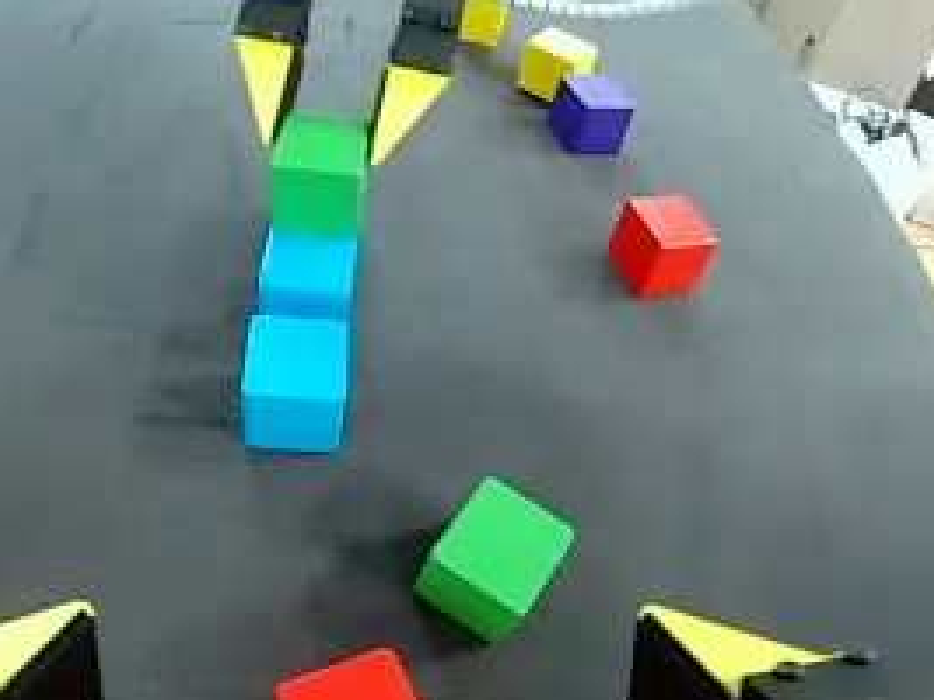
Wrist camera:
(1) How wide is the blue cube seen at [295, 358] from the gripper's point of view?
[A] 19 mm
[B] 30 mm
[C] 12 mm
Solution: B
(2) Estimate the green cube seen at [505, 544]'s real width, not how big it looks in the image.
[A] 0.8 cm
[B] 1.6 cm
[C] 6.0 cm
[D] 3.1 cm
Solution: D
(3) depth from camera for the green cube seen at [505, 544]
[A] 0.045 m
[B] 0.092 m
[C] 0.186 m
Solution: C
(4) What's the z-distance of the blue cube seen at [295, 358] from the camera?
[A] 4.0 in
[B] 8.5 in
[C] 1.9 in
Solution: B
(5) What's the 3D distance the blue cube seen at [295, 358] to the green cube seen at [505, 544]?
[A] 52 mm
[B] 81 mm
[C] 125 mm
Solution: B
